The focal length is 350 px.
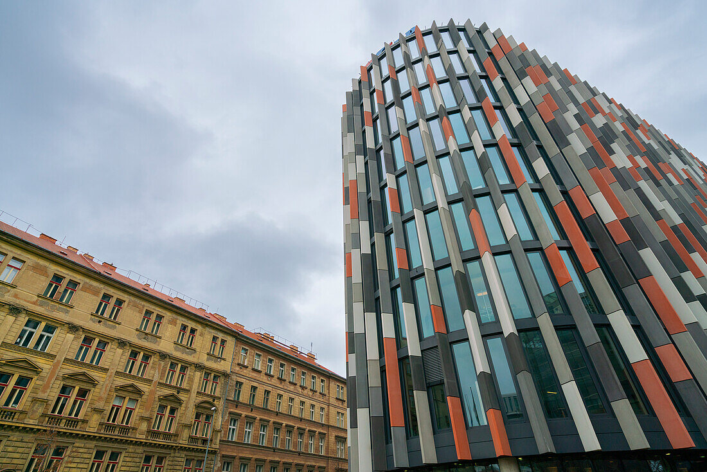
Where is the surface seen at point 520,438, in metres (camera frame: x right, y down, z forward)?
(6.53, 7.88, 13.82)

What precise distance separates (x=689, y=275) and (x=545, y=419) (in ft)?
37.7

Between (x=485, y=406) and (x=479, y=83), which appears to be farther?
(x=479, y=83)

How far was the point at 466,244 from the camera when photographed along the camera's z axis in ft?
64.5

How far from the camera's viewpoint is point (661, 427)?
13.0 meters

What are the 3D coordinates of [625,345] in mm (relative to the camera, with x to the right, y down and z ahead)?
(10977, 4419, 14289)

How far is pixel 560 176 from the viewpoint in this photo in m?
20.2

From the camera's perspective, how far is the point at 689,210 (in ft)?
90.5

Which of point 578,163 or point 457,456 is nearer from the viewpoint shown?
point 457,456

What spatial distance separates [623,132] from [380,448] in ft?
112

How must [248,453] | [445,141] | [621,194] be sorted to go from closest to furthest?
[621,194] → [445,141] → [248,453]

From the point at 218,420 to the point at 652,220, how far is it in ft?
122

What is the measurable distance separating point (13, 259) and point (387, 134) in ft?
95.3

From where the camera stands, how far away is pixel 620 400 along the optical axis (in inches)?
516

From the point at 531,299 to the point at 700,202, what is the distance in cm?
2940

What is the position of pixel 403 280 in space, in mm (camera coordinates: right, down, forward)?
(2895, 2563, 20328)

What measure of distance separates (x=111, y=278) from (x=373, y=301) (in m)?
23.8

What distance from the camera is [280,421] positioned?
39344mm

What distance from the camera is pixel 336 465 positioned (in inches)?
1690

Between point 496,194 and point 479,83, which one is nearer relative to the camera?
point 496,194

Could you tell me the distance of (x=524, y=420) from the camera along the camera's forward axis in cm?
1416

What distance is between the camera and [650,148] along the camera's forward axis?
3416 centimetres

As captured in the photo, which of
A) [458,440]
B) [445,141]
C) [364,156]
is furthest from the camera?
[364,156]
